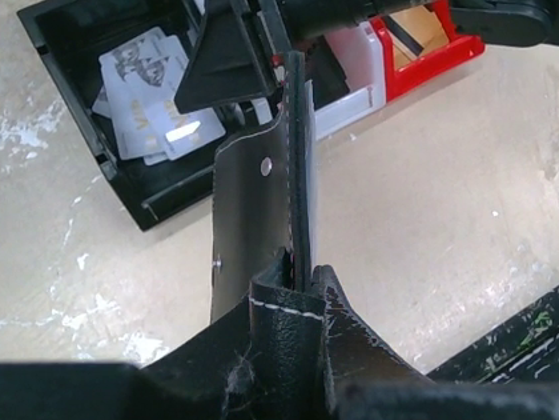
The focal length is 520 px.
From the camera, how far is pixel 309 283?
0.124m

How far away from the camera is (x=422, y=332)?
0.484 metres

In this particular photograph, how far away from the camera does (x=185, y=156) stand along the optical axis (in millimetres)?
464

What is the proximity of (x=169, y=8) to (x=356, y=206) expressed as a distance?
0.797 ft

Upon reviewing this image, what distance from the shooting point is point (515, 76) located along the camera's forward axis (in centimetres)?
52.4

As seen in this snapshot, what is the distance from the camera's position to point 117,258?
17.92 inches

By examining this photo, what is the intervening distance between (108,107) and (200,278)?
0.167 metres

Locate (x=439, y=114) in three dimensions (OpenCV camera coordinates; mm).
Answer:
(162, -97, 508)

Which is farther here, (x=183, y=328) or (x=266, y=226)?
(x=183, y=328)

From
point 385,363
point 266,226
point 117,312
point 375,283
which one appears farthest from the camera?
point 375,283

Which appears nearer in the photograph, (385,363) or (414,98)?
(385,363)

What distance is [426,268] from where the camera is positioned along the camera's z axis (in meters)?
0.491

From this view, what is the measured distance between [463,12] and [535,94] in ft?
1.015

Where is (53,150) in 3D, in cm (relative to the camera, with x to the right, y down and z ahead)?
(-19.0, -5.1, 45.6)

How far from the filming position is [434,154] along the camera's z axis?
0.503 m

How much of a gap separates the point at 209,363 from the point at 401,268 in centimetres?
42.7

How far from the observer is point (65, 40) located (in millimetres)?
434

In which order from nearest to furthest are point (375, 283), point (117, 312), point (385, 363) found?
point (385, 363)
point (117, 312)
point (375, 283)

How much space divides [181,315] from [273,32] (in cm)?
25.8

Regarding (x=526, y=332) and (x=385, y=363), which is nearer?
(x=385, y=363)

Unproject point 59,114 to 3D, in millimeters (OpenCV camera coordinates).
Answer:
(-188, -82, 459)

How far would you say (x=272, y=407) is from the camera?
0.294ft

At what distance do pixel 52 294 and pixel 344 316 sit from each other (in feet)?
1.307
